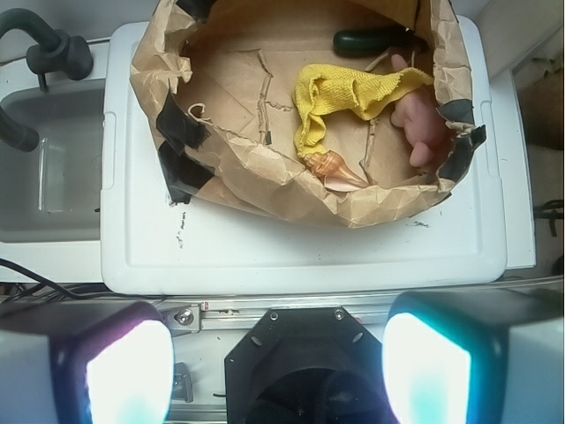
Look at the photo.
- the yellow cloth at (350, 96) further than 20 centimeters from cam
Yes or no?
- yes
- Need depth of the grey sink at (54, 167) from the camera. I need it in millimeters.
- I'd estimate 327 millimeters.
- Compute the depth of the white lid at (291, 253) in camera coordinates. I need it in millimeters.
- It's roughly 279 millimeters from the lens.
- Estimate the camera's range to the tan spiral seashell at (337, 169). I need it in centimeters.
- 27.1 centimeters from the camera.
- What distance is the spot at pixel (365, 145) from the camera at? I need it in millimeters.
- I'd say 289 millimeters.
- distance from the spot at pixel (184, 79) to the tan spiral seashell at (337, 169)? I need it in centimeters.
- Roughly 15.1 centimeters in a straight line.
